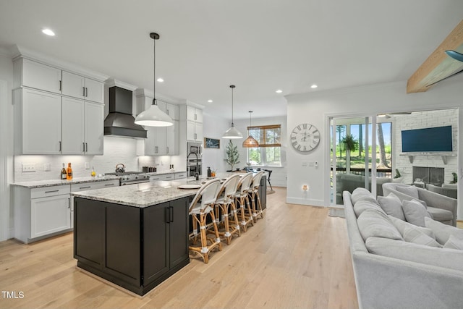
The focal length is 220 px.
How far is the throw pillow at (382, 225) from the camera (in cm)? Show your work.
Opposite edges: (358, 230), (398, 230)
Physical size ≈ 29.9 cm
Size in pixels = 398 - 358 = 40 px
Depth = focal length × physical size / size in pixels = 220 × 29.9 / 40 = 164.4 cm
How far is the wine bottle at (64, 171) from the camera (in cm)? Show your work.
Opposite edges: (63, 163), (63, 179)
Physical size ≈ 29.2 cm
Size in pixels = 179 - 163 = 16 px
Depth = focal length × physical size / size in pixels = 220 × 29.2 / 16 = 401.5 cm
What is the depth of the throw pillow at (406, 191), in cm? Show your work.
Opposite edges: (396, 186), (418, 195)
Physical size ≈ 37.5 cm
Size in pixels = √((418 - 396)² + (195 - 186)²) = 24 px
Depth = focal length × physical size / size in pixels = 220 × 37.5 / 24 = 343.8 cm
